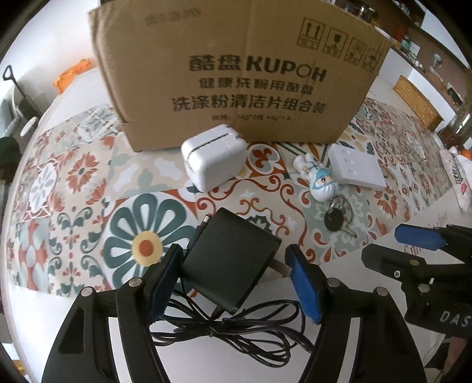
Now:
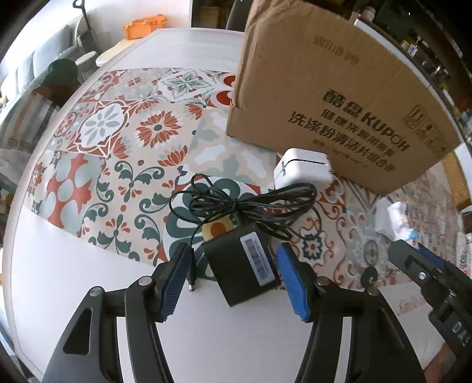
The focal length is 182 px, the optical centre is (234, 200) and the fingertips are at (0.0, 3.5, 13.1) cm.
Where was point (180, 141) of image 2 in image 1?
[100, 176]
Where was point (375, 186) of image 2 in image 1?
[317, 137]
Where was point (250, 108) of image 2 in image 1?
[135, 117]
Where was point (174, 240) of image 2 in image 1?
[113, 271]
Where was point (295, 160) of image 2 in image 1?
[194, 150]
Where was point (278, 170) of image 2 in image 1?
[187, 166]
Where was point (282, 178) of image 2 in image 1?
[192, 172]
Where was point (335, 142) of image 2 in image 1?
[236, 107]
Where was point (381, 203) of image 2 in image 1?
[333, 150]
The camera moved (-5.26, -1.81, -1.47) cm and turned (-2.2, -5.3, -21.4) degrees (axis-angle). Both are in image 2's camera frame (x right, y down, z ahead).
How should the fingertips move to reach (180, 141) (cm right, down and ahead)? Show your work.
Match in image 1: (100, 176)
Lens distortion: too large to triangulate
Estimated depth ≈ 17.9 cm
Right of the camera ≈ -5.6 cm
Down from the camera ≈ -6.2 cm
From the fingertips = (right, down, depth) - fingertips = (-5.6, -6.2, 17.9) - (0.0, 3.5, 13.1) = (-5.6, -9.7, 4.8) cm
Between the fingers? no
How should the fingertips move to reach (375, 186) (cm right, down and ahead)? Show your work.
Match in image 1: (317, 137)
Lens distortion: large, but it has little effect on this depth
Without the rotation = (317, 137) rotated by (2.2, 5.3, 21.4) degrees = (359, 166)
Disparity in y = 166 - 186 = -20 px
Pixels from centre = 166 - 200 = -34 px
Depth = (focal length · move down - pixels from centre · move ahead) / disparity = (182 · (-1.81) - (-34) · (-1.47)) / (-20) = (-329.42 - 49.98) / (-20) = -379.4 / (-20) = 19.0 cm
Right of the camera ≈ 19.1 cm
Down from the camera ≈ -1.8 cm
From the fingertips = (right, down, depth) - fingertips = (19.1, -1.8, 19.0) - (0.0, 3.5, 13.1) = (19.1, -5.3, 5.9) cm
Between the fingers? no
